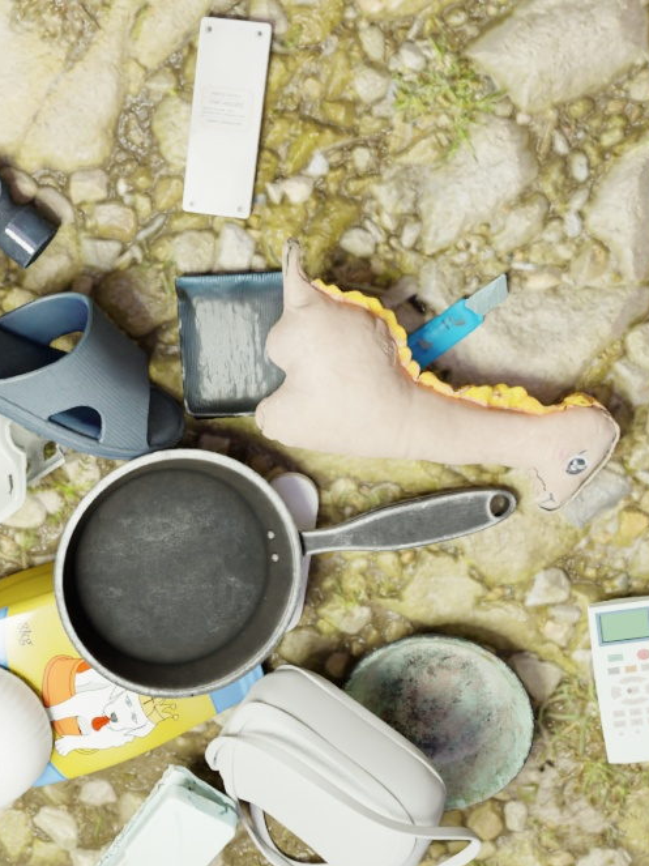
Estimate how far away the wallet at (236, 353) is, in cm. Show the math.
Edges: (228, 272), (228, 417)
Actual size ≈ 10.9 cm
Size in pixels = 417 − 272 = 145 px
Focal length ≈ 1200 px
Distance from the camera = focal length × actual size / size in pixels = 1200 × 10.9 / 145 = 90.2 cm
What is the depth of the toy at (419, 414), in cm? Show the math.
Edges: (281, 270), (616, 447)
Actual size ≈ 27.2 cm
Size in pixels = √((616 − 281)² + (447 − 270)²) = 379 px
Distance from the camera = focal length × actual size / size in pixels = 1200 × 27.2 / 379 = 86.1 cm
